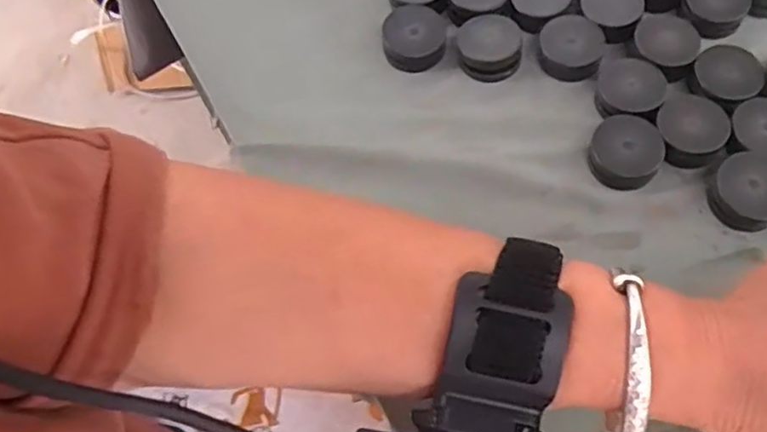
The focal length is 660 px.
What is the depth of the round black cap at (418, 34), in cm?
35.1
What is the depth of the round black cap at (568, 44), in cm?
34.6
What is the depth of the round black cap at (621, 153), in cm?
31.4
